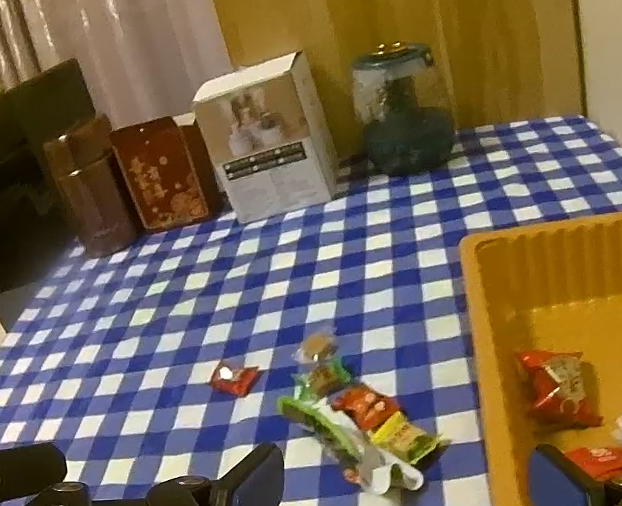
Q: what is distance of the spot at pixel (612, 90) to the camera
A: 0.663 m from the camera.
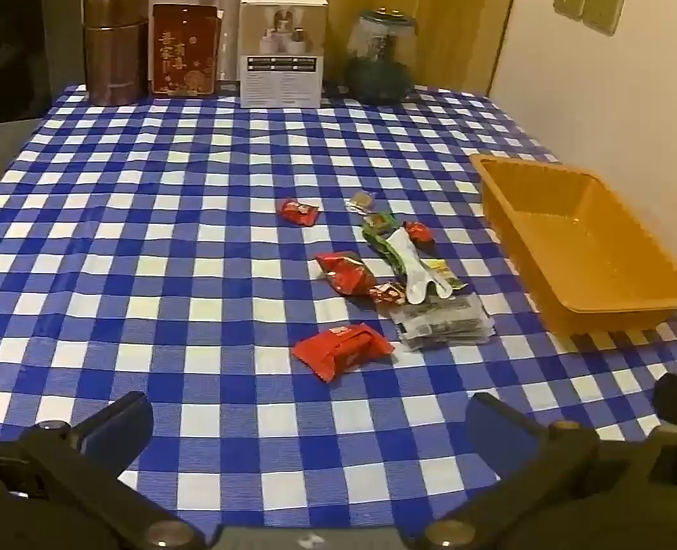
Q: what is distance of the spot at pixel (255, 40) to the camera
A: 0.680 m from the camera.
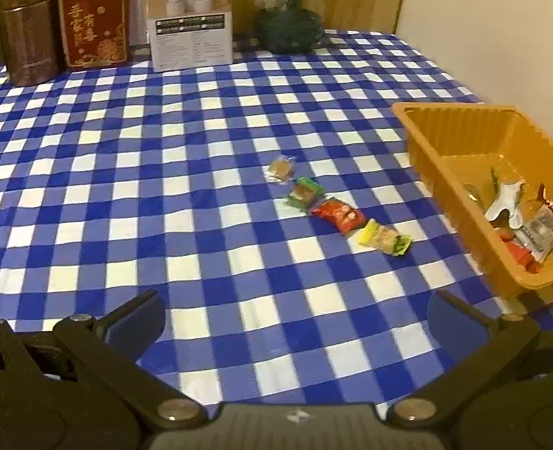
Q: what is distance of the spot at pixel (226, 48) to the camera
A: 0.616 m from the camera.
